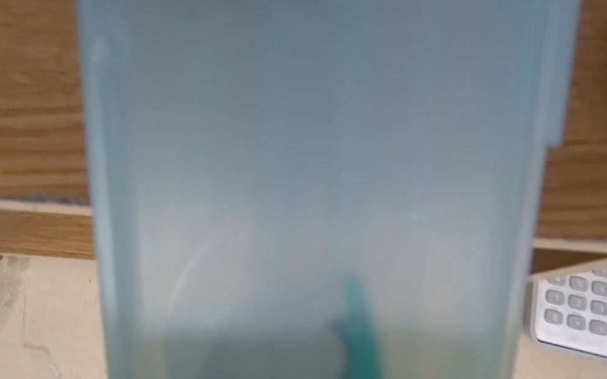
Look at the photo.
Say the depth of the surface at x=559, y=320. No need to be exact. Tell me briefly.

Estimated at 10 in.

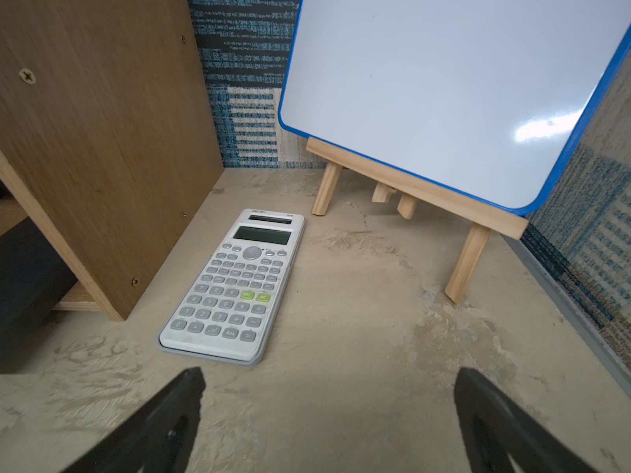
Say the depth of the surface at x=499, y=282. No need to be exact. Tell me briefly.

Estimated at 10 in.

